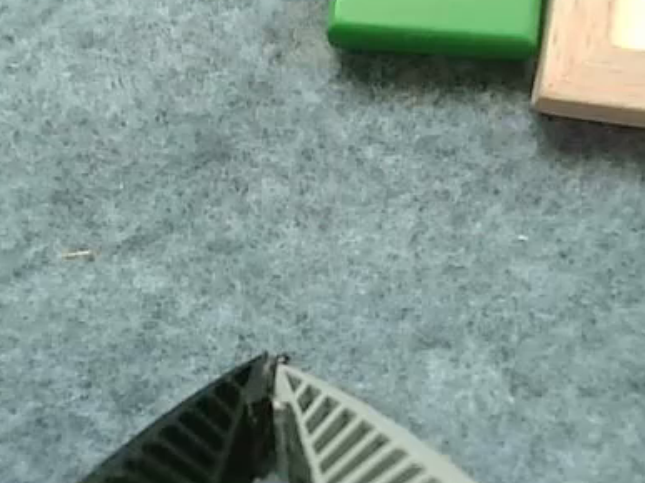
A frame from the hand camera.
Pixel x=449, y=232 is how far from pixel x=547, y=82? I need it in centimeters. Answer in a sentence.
Measured in 3D, the distance from pixel x=547, y=82 to pixel x=449, y=232 is 2.9cm.
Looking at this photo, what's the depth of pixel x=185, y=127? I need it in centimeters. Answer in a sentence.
The z-distance from the camera to pixel x=185, y=127 is 13.8cm.
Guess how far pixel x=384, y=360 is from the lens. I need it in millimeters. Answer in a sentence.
In camera coordinates, pixel x=384, y=360 has a depth of 130mm.
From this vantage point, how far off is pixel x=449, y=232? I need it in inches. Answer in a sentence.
From the lens, pixel x=449, y=232 is about 5.2in away.
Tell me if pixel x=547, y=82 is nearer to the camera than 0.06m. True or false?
False
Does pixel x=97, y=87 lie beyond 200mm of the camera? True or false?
False
